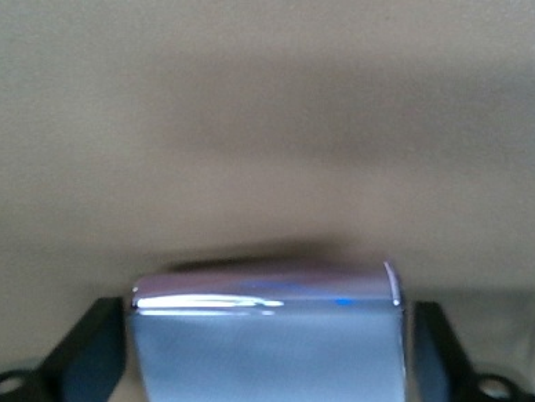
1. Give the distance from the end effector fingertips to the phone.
2.2 cm
